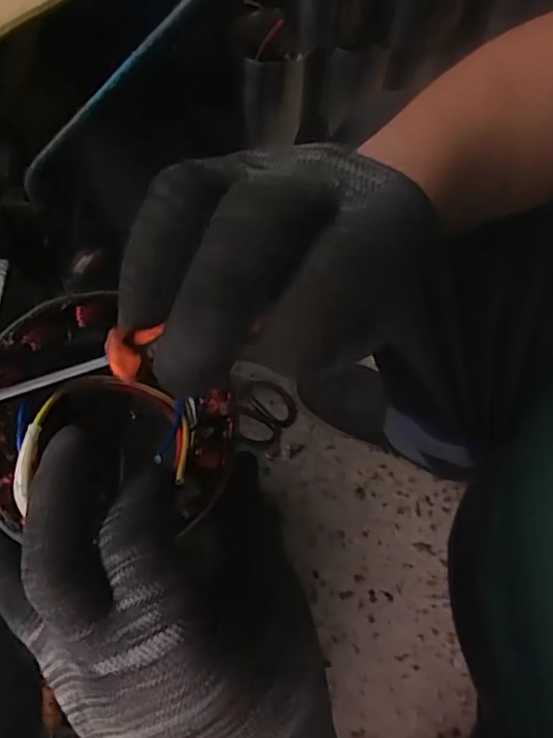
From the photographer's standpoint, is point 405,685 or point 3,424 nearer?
point 3,424

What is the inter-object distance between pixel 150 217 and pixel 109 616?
0.132m

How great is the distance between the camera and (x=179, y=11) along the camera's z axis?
0.401 metres

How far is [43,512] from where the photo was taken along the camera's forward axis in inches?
8.17

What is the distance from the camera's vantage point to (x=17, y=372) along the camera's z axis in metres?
0.245

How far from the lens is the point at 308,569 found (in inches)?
31.34

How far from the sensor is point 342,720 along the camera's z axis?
2.392 feet

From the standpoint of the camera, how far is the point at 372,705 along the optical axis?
0.739 meters

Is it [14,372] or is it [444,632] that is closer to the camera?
[14,372]

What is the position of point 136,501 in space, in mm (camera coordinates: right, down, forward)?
(-52, 48, 217)

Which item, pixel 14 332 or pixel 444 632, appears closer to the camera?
pixel 14 332

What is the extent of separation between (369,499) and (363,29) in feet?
2.339

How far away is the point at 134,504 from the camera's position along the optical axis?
215mm

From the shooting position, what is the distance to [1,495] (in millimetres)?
231

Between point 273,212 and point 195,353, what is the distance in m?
0.045

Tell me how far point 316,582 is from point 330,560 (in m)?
0.032

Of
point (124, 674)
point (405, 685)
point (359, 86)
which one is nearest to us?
point (124, 674)

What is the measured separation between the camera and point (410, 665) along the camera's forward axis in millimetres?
762

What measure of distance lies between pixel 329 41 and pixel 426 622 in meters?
0.855

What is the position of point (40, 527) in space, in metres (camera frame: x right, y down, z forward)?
(-0.083, 0.055, 0.204)

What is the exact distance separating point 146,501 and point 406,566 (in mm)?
660

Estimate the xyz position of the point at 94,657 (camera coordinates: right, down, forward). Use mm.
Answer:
(-61, 94, 199)

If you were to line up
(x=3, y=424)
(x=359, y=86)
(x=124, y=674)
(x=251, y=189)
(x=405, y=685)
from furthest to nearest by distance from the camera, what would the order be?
(x=359, y=86)
(x=405, y=685)
(x=3, y=424)
(x=124, y=674)
(x=251, y=189)
